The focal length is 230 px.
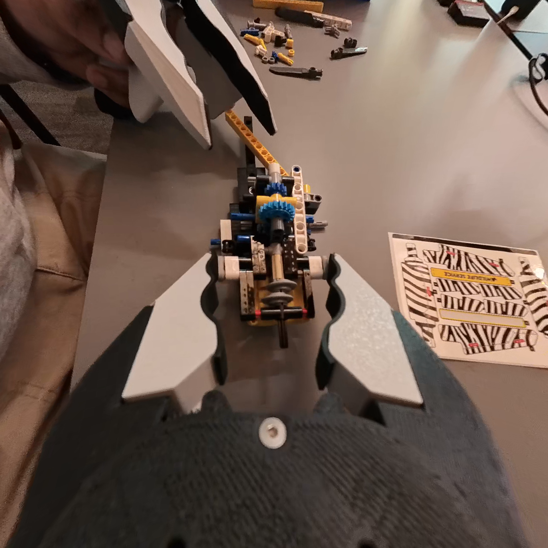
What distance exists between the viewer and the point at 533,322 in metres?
0.189

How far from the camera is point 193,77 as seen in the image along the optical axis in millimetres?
214

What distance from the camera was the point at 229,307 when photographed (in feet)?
0.546

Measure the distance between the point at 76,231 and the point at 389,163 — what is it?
1.023 feet

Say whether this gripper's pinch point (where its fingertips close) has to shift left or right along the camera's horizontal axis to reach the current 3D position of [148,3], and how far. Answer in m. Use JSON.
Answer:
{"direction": "left", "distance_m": 0.069}

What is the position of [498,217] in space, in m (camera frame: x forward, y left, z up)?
(0.229, -0.224, 0.056)

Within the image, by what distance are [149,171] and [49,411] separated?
0.191 meters

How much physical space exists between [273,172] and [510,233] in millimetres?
243

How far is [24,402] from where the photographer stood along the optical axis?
14.7 centimetres

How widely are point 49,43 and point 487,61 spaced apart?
53.8 cm

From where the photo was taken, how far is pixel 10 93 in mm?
494

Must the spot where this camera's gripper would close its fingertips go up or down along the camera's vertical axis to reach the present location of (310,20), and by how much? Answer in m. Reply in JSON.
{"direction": "up", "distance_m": 0.338}

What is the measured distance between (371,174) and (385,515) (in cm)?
25.2

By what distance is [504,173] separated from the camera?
25.5 cm

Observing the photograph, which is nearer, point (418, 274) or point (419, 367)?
point (419, 367)

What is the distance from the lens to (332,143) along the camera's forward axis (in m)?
0.242

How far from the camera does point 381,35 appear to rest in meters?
0.338

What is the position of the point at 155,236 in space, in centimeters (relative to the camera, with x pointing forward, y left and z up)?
(18.0, 9.3, 2.9)

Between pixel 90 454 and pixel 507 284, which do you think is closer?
pixel 90 454

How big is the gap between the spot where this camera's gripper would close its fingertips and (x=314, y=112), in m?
0.202

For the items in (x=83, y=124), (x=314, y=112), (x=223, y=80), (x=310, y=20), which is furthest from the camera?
(x=83, y=124)

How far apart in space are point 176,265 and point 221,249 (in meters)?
0.038

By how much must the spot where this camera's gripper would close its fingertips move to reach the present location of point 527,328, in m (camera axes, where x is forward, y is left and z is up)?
(0.033, -0.205, -0.059)

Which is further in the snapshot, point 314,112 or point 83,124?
point 83,124

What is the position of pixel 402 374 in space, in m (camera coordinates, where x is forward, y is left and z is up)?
(0.066, -0.037, -0.029)

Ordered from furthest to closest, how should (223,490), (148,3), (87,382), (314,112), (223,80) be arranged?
(314,112)
(223,80)
(148,3)
(87,382)
(223,490)

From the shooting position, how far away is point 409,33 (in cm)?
35.0
